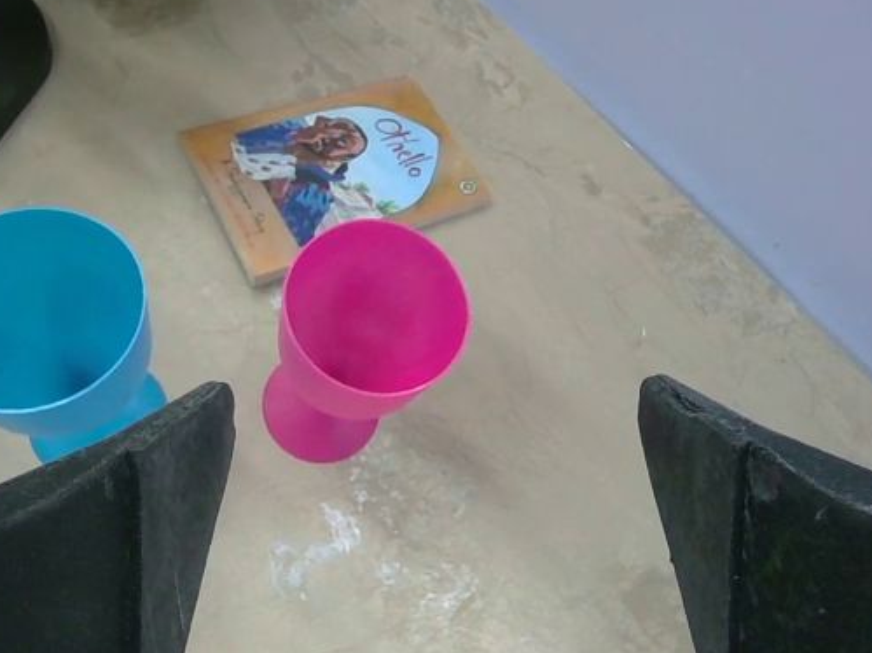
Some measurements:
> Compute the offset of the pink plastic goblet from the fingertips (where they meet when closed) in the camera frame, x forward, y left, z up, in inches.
(8.5, 1.2, 0.6)
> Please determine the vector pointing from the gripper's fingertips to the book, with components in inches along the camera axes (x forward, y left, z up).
(13.6, 4.0, 4.7)
